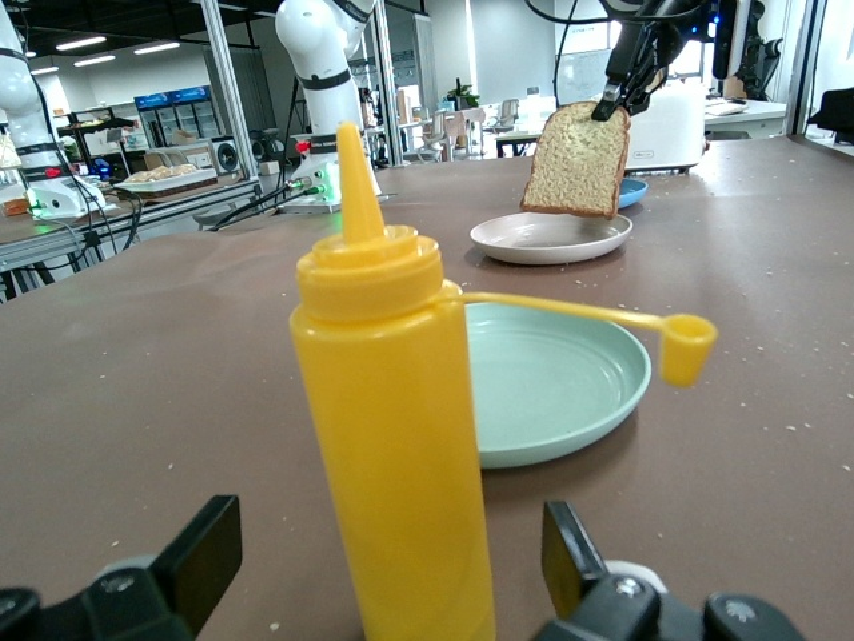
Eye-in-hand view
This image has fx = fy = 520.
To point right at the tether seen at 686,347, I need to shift 5.9 cm to the right and 6.2 cm up.
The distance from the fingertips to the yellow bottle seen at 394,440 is 4.3 cm.
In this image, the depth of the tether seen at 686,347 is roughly 9.8 cm.
